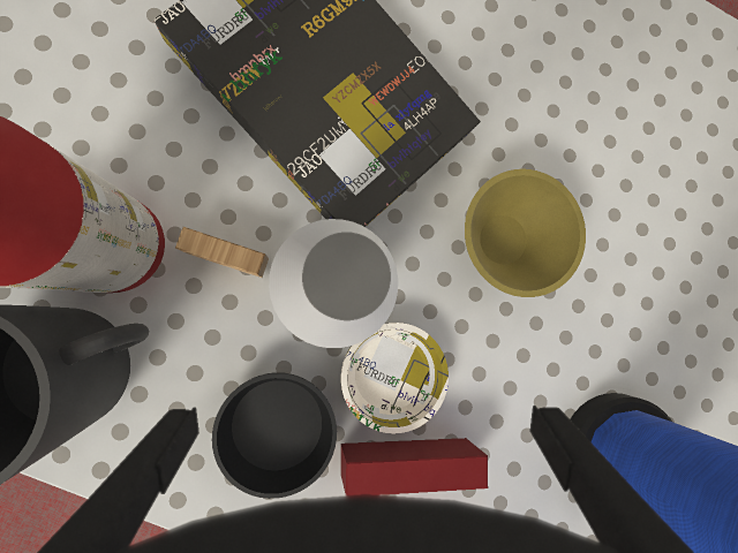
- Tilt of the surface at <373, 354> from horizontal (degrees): 0
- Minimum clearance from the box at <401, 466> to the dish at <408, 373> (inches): 0.4
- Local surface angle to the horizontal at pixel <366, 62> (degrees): 0
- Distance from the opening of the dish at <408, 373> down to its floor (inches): 0.7
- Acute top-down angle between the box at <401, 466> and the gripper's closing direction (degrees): 0
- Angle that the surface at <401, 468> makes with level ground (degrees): 0
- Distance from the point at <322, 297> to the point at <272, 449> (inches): 8.1
